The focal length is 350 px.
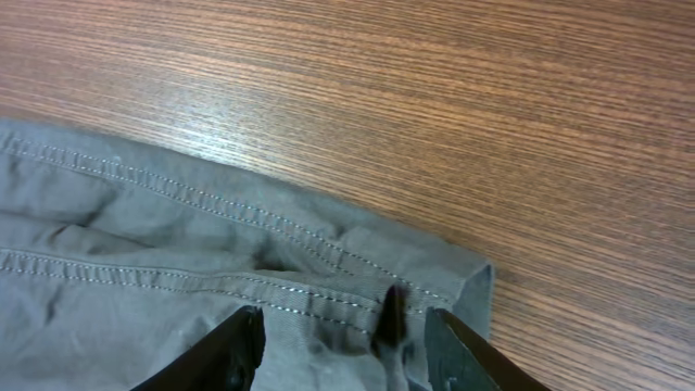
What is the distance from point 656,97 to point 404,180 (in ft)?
0.34

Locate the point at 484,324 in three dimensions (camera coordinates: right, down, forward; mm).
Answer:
(54, 50, 136)

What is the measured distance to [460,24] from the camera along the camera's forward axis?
15.8 centimetres

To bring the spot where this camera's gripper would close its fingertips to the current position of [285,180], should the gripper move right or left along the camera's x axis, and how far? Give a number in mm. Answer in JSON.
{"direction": "left", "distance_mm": 27}

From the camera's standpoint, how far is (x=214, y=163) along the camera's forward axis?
6.82 inches

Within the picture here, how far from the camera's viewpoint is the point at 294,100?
0.17m

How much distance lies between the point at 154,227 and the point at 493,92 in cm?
17.1

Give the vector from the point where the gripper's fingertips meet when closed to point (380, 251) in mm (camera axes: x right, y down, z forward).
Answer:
(15, -12, 48)

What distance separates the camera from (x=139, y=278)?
16.4 cm

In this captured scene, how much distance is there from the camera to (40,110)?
0.21 meters

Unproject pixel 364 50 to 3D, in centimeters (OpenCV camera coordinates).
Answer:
(1.0, -6.8, 16.7)

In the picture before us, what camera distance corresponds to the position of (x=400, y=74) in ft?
0.53

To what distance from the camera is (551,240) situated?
0.14 metres

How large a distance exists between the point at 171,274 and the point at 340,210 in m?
0.08

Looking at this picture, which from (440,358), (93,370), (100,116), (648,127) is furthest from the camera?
(100,116)

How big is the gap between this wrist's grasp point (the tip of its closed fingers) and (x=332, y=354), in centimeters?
4.5

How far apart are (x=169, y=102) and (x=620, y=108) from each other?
8.25 inches

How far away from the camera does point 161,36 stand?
196 millimetres

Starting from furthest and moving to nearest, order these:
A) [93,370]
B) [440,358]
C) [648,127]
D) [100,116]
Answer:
[100,116] → [93,370] → [648,127] → [440,358]

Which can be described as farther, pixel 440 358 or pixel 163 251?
pixel 163 251

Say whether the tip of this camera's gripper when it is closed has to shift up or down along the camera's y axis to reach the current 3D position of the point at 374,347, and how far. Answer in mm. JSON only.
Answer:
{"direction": "down", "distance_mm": 23}

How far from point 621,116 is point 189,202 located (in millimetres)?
191

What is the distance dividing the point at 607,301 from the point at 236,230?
154mm

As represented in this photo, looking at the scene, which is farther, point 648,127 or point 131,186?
point 131,186

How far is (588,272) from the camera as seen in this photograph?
0.13 m

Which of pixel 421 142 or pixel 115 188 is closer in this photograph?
pixel 421 142

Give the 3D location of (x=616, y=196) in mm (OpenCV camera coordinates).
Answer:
(105, 1, 134)
